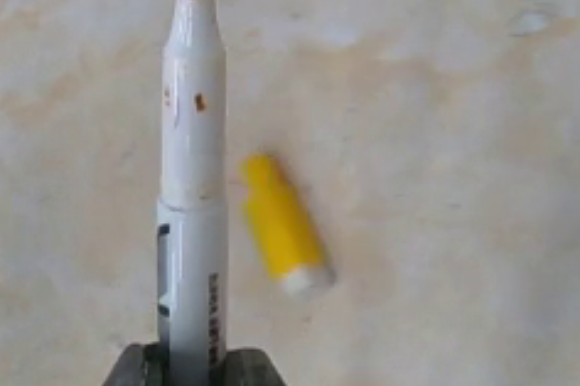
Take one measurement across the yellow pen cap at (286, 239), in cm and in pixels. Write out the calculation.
Physical span ~ 4.2 cm
Edges: (251, 159), (311, 293)
Span in the image = sqrt((311 - 251)**2 + (293 - 159)**2) = 147 px
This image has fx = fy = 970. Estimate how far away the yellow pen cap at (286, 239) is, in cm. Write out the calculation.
Depth = focal length * physical span / span in the image = 970 * 4.2 / 147 = 27.7 cm
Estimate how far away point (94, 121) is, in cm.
32.3
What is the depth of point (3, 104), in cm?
35.7
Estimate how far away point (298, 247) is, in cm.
25.6
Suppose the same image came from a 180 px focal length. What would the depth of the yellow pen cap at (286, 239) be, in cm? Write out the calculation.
Depth = focal length * physical span / span in the image = 180 * 4.2 / 147 = 5.1 cm
